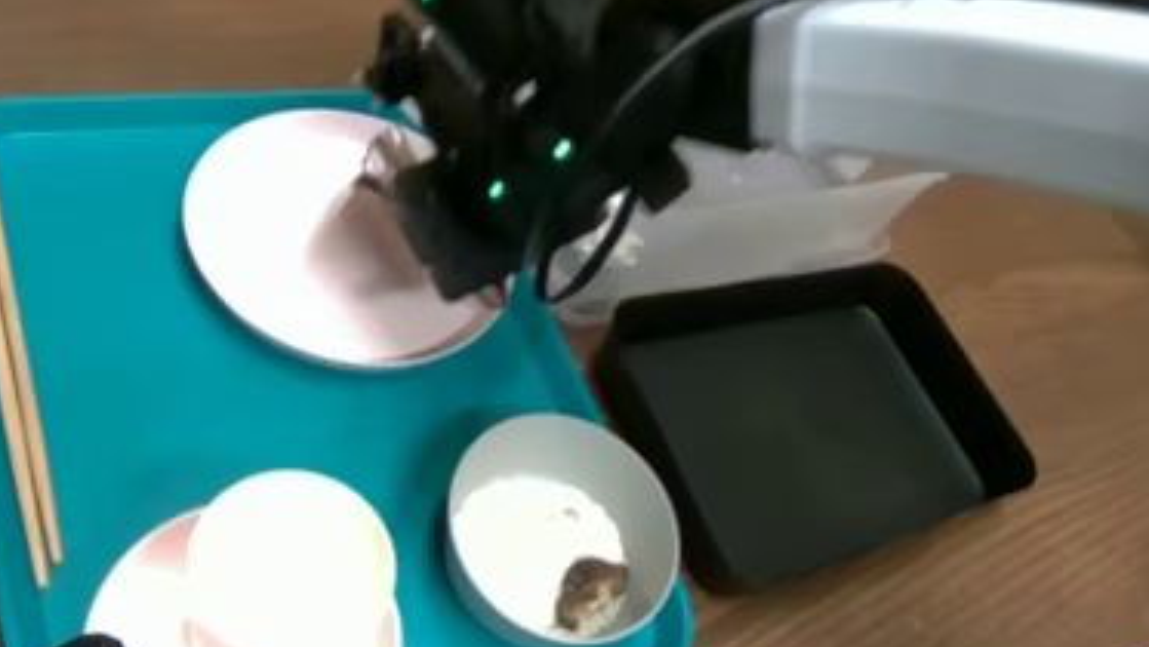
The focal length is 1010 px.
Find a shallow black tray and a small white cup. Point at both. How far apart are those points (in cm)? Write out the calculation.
Shallow black tray: pixel (820, 423), depth ≈ 66.1 cm
Small white cup: pixel (291, 562), depth ≈ 38.1 cm
Offset across the image ≈ 25.8 cm
Depth offset = 66.1 − 38.1 = 28.0 cm
Total distance = √(offset across the image² + depth offset²) = √(25.8² + 28.0²) = 38.1 cm
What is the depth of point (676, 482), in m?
0.559
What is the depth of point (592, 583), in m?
0.497
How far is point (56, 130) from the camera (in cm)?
54.9
